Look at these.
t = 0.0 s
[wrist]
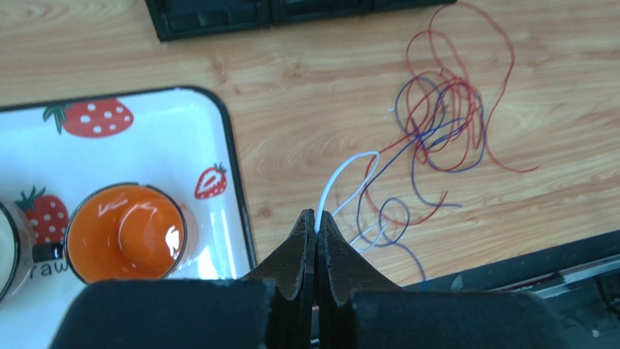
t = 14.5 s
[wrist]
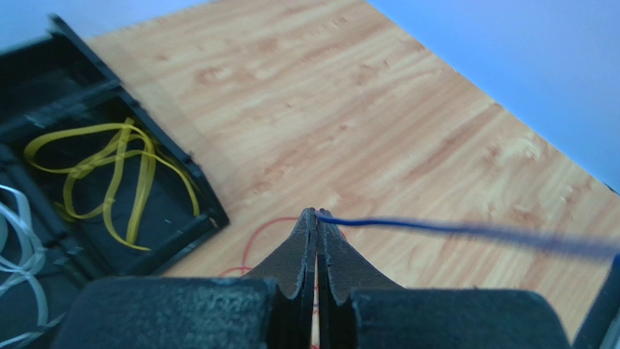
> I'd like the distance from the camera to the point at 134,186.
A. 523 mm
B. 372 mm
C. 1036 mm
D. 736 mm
B.
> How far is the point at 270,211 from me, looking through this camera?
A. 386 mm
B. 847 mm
A.
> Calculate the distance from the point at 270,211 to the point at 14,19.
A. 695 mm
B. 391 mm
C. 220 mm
B.
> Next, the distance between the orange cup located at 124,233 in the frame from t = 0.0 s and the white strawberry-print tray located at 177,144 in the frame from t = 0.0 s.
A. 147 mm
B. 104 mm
B.
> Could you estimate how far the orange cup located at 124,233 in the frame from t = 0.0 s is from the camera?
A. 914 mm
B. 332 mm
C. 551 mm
B.
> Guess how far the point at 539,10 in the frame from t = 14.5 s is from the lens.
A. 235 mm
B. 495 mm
B.
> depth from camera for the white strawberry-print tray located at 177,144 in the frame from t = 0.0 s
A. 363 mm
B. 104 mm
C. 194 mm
A.
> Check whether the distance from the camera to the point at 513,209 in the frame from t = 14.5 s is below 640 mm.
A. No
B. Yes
B.
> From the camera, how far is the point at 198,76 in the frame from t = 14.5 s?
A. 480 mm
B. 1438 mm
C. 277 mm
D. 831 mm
A.
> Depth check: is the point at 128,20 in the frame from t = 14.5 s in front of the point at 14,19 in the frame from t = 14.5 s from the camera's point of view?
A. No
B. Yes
A.
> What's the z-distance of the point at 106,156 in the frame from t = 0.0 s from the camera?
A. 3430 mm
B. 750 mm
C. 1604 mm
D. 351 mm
D.
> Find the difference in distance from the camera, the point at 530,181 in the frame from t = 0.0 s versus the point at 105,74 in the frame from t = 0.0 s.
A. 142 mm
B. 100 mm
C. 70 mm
C.
